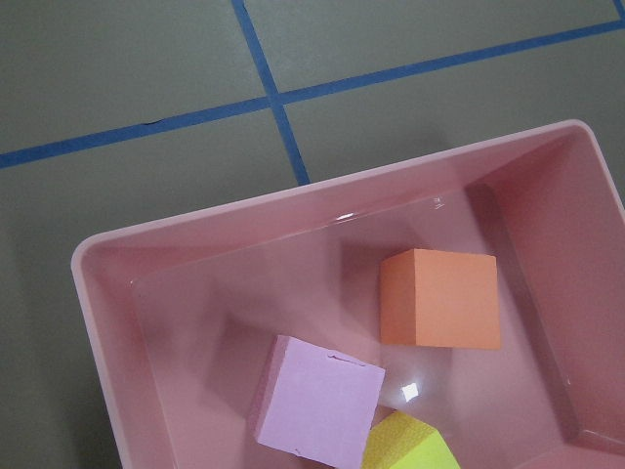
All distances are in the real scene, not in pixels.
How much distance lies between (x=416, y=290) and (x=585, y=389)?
0.592ft

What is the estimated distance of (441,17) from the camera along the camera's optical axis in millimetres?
415

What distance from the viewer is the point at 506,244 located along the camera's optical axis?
0.382 m

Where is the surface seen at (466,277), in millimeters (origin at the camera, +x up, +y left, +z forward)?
(-28, -102, 300)

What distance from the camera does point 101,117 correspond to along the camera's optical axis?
329 millimetres

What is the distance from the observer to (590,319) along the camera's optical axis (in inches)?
13.21

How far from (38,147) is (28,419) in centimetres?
18.1

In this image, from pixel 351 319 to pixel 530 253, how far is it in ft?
0.526

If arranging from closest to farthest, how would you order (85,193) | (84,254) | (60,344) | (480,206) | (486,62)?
(84,254), (60,344), (85,193), (480,206), (486,62)

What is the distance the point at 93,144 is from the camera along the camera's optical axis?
1.065ft

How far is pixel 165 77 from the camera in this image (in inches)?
13.59

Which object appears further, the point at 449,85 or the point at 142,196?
the point at 449,85

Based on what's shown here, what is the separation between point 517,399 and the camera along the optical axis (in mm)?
356

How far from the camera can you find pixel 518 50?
0.428 m

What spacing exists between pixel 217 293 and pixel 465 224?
0.685 feet

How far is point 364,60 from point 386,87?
30mm

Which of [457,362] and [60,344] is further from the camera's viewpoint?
[457,362]

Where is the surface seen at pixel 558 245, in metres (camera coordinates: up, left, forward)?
(-0.007, -0.187, 0.345)

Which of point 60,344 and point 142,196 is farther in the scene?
point 142,196

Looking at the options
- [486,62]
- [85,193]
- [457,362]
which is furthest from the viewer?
[486,62]

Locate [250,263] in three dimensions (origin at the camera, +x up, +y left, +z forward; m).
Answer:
(-0.020, 0.045, 0.331)

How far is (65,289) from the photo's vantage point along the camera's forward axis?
30.3cm

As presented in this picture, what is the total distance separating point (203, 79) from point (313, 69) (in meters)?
0.090
